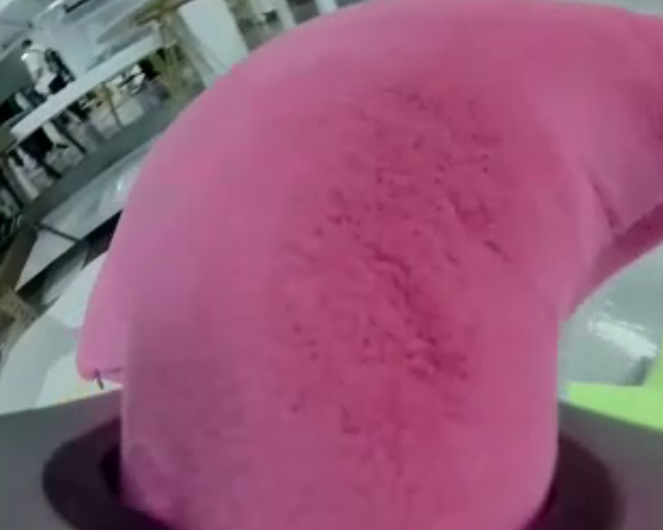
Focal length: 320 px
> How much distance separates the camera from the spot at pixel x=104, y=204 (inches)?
47.0 inches
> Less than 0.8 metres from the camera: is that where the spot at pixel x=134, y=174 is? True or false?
false
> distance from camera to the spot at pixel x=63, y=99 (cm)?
87.1 centimetres
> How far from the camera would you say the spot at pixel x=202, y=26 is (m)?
1.213 metres
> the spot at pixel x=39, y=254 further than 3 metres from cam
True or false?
false
